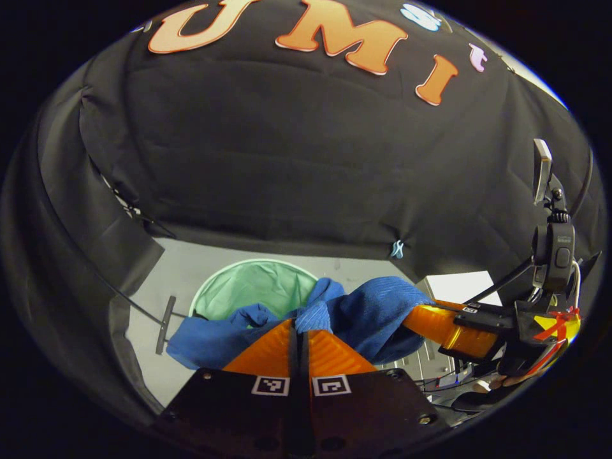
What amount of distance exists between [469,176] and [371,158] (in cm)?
46.8

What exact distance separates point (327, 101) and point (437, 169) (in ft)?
1.78

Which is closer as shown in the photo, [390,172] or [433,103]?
[433,103]

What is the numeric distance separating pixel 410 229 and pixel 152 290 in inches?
52.83

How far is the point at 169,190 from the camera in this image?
0.71 metres

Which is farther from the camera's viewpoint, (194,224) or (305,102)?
(194,224)

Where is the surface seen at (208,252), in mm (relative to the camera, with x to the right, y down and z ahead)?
(-481, 126, 923)

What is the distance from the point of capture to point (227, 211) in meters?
0.82

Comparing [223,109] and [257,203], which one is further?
[257,203]

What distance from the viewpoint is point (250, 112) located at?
508mm

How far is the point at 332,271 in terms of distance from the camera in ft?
3.52

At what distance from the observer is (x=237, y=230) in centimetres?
92.0

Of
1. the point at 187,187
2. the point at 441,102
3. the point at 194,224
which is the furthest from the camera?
the point at 194,224

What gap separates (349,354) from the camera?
96 mm

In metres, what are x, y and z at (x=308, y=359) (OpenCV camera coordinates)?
(0.002, 0.081, 0.091)

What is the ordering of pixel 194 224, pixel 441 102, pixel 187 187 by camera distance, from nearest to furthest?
1. pixel 441 102
2. pixel 187 187
3. pixel 194 224

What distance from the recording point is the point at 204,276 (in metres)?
0.82

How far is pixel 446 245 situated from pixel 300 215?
0.89 meters

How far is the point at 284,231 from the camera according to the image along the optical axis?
3.138ft

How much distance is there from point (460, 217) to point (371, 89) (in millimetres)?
801

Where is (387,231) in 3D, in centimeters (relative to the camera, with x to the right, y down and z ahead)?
(45.1, 1.3, 105.9)

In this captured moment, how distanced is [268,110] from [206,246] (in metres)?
0.77

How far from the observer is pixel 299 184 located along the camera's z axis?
758mm
